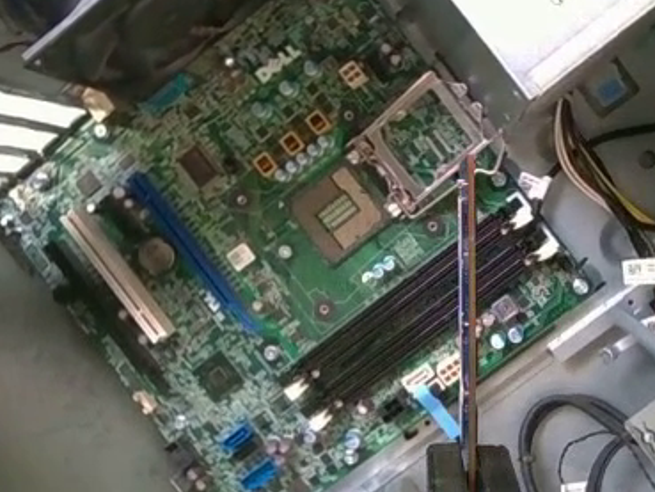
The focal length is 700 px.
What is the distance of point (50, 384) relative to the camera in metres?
0.372

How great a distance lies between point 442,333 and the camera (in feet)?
1.224

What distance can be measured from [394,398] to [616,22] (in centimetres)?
22.5

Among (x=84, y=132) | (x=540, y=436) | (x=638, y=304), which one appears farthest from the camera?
(x=84, y=132)

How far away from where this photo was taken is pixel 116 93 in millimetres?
326

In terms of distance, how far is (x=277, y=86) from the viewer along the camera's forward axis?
1.267ft

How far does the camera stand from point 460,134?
1.198 ft

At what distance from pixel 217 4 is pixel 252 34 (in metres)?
0.077

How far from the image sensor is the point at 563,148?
351mm

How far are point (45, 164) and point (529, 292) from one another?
27.9 centimetres

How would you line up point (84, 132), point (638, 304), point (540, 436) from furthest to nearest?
point (84, 132), point (540, 436), point (638, 304)

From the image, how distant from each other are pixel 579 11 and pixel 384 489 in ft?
0.904

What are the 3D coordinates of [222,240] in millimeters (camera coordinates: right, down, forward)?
(-56, -3, 398)

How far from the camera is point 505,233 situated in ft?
1.181

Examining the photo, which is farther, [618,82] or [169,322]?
[169,322]

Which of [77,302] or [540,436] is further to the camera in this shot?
[77,302]

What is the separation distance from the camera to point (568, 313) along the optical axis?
0.372 metres

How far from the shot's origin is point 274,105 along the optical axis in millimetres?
387

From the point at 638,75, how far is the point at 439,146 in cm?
11.3

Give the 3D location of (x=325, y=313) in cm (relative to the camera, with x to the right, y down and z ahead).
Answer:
(0.0, 3.7, 38.8)

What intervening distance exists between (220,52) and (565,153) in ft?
0.632

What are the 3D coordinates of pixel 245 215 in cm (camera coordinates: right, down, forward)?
(-4.3, -1.7, 39.4)
